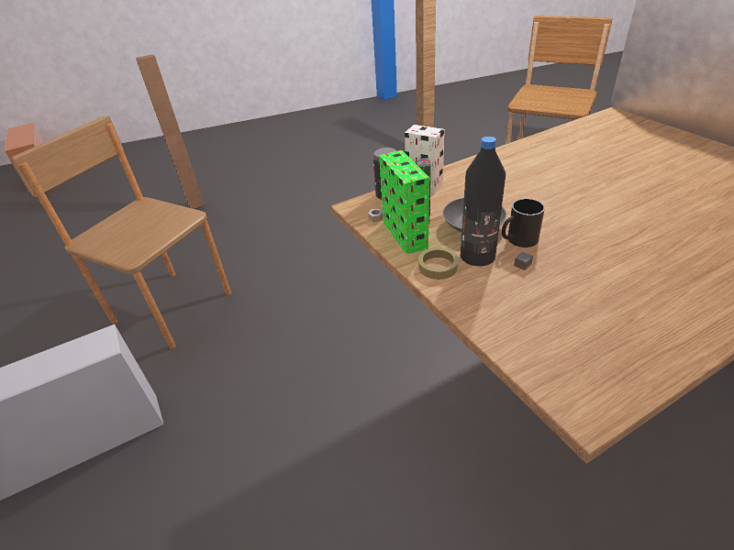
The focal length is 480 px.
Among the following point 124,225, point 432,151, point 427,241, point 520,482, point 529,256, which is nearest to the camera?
point 529,256

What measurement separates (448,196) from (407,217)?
0.33 m

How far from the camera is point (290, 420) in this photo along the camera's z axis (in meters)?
1.77

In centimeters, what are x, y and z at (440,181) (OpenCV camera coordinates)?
(22.9, -28.9, 148.0)

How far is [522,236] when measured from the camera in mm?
1202

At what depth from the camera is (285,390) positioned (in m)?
1.88

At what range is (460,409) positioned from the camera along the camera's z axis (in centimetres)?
175.3

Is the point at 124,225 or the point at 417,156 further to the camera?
the point at 124,225

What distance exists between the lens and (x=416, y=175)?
44.37 inches

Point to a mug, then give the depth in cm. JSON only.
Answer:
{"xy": [524, 224], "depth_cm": 118.0}

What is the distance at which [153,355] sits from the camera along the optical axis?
6.807 feet

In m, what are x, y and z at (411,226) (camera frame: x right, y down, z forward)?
(0.111, -0.120, 1.185)

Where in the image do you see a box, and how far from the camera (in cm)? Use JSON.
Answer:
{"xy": [425, 148], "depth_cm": 138.6}

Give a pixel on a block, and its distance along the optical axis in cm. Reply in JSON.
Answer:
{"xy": [523, 260], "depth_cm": 114.1}

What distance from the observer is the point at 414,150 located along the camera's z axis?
141.0 centimetres

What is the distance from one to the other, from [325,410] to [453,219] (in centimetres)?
90.3

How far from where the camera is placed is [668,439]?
160.3cm

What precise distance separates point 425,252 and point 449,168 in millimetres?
504

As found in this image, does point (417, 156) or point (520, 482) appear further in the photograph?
point (520, 482)

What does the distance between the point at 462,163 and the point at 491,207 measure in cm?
57.6
